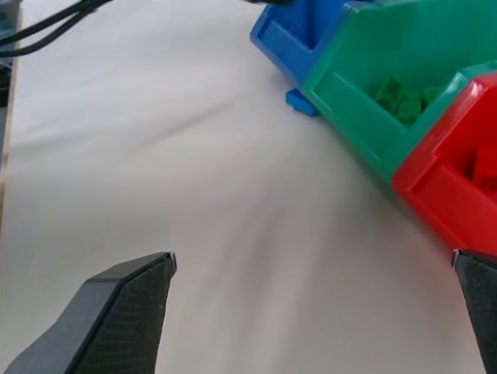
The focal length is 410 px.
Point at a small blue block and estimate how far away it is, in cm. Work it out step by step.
Location: (300, 103)
Opposite edges: (288, 92), (312, 116)
Apparent size = sqrt((312 - 288)^2 + (116 - 92)^2) = 34 px
Real size ≈ 2.8 cm
Distance from the camera = focal length * real size / apparent size = 410 * 2.8 / 34 = 33.8 cm
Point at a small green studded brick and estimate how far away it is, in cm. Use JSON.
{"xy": [388, 97], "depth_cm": 30.6}
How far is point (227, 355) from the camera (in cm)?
19.5
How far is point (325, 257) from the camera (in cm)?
23.3
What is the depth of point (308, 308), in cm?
21.1
